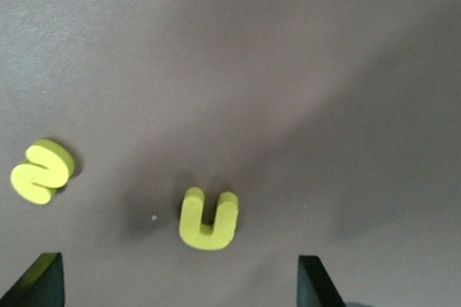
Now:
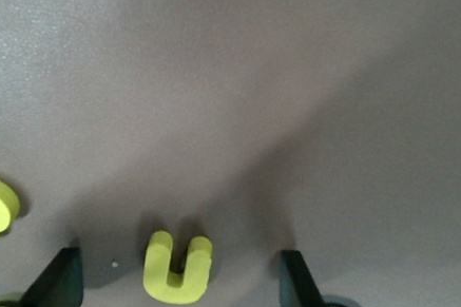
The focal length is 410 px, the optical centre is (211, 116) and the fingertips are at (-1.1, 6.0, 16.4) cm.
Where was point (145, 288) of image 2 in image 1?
[180, 236]
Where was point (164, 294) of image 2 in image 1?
[197, 242]
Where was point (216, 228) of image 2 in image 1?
[242, 185]
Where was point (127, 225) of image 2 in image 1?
[165, 182]
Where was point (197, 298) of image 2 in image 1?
[226, 244]
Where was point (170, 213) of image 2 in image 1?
[202, 171]
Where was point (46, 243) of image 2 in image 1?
[96, 198]
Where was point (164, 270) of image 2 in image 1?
[197, 221]
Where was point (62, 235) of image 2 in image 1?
[109, 192]
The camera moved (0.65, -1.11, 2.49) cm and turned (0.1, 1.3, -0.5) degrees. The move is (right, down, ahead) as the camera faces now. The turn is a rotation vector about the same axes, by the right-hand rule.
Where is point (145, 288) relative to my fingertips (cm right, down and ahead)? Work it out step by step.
Match in image 1: (180, 236)
Lens distortion: small
Without the rotation = (180, 236) rotated by (-0.1, -1.3, 0.5) degrees = (170, 237)
Disparity in y = 237 - 288 = -51 px
Pixels from centre = 237 - 116 = 121 px
Depth = (focal length × move down - pixels from centre × move ahead) / disparity = (410 × (-1.11) - 121 × 2.49) / (-51) = (-455.1 - 301.29) / (-51) = -756.39 / (-51) = 14.8 cm
Right of the camera = (x - centre x) × depth / focal length = (145 - 211) × 14.8 / 410 = -2.4 cm
Down from the camera = (y - centre y) × depth / focal length = (288 - 116) × 14.8 / 410 = 6.2 cm
From the fingertips = (right, down, depth) - fingertips = (-2.4, 6.2, 14.8) - (-1.1, 6.0, 16.4) = (-1.3, 0.2, -1.6) cm
If I closed now, would that point be between the fingertips? yes
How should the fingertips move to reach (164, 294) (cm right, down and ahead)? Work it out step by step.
Match in image 1: (197, 242)
Lens distortion: small
Without the rotation = (197, 242) rotated by (-0.1, -1.3, 0.5) degrees = (187, 243)
Disparity in y = 243 - 294 = -51 px
Pixels from centre = 243 - 116 = 127 px
Depth = (focal length × move down - pixels from centre × move ahead) / disparity = (410 × (-1.11) - 127 × 2.49) / (-51) = (-455.1 - 316.23) / (-51) = -771.33 / (-51) = 15.1 cm
Right of the camera = (x - centre x) × depth / focal length = (164 - 211) × 15.1 / 410 = -1.7 cm
Down from the camera = (y - centre y) × depth / focal length = (294 - 116) × 15.1 / 410 = 6.6 cm
From the fingertips = (right, down, depth) - fingertips = (-1.7, 6.6, 15.1) - (-1.1, 6.0, 16.4) = (-0.6, 0.6, -1.3) cm
If I closed now, would that point be between the fingertips? yes
